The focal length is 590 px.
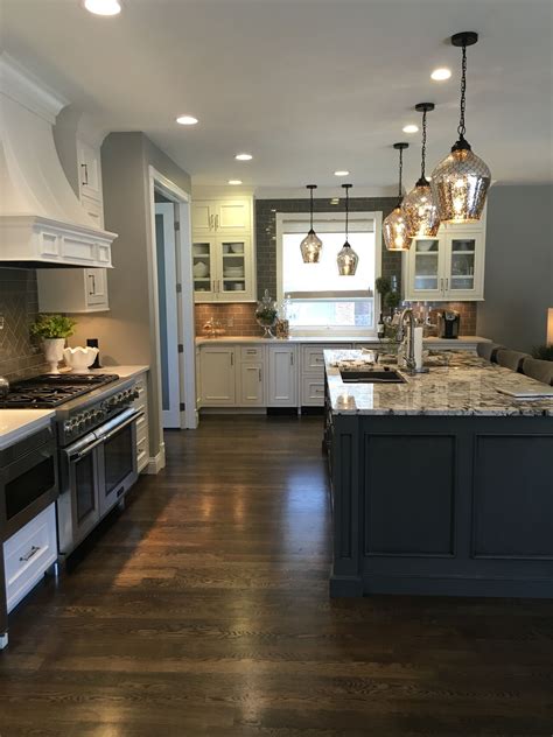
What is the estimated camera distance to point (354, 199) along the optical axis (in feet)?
23.9

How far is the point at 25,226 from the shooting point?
296cm

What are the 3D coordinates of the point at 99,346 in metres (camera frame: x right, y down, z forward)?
(-1.42, -0.17, 4.70)

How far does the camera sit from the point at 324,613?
8.84ft

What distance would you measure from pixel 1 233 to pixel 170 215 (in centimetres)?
324

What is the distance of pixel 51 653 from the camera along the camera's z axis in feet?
7.89

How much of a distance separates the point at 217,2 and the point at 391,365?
267cm

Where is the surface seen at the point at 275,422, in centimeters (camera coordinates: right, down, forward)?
(-1, 62, 672)

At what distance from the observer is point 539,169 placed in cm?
601

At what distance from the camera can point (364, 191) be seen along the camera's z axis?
23.6 feet

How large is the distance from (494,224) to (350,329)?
212 centimetres

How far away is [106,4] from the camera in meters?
2.46

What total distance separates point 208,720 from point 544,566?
68.4 inches

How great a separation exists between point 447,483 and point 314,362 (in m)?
4.25

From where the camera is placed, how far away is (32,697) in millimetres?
2145

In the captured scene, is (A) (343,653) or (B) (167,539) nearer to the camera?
(A) (343,653)

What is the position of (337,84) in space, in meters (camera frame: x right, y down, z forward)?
(0.36, -1.67, 3.45)

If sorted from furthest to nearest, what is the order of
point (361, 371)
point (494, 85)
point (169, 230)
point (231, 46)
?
point (169, 230)
point (361, 371)
point (494, 85)
point (231, 46)

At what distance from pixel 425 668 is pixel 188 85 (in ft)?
10.7

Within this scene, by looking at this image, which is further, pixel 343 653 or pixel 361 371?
pixel 361 371

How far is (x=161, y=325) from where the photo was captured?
6238mm

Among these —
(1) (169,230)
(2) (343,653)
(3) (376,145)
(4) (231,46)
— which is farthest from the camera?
(1) (169,230)

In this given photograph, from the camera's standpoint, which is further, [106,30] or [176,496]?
[176,496]
